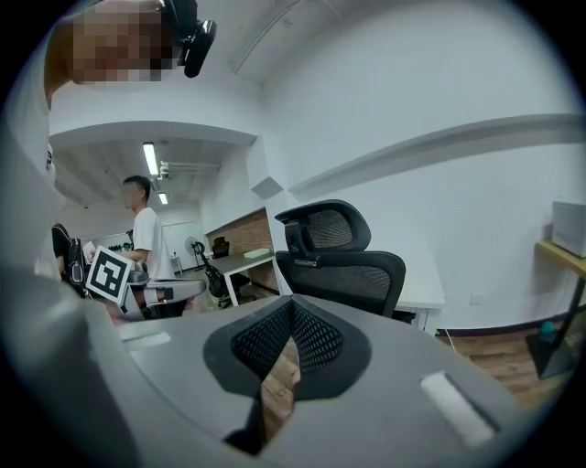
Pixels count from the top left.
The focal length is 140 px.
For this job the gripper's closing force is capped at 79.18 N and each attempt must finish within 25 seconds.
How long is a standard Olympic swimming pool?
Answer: A standard Olympic swimming pool is 50 metres long.
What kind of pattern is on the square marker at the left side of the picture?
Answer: A black and white blocky pattern
Who is nearer to the camera, the chair at (339,260) or the surface at (296,114)?
Answer: chair at (339,260)
Which of the two, the surface at (330,173) or the surface at (385,174), is further from the camera?
Answer: surface at (330,173)
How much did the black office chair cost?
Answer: Can't tell from the photo
How far off is the surface at (316,131) from whoever took this picture? I need it in inches. Round it.
Answer: 41
Could you estimate how far the surface at (246,231) is from the camera? I need it in inches. Round it.
Answer: 97
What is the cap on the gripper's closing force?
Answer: The gripper's closing force is capped at 79.18 N.
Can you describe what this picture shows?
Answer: A wide-angle view of a white-walled room with a black mesh office chair, some tables, a person in a white T-shirt and a gripper in the foreground.
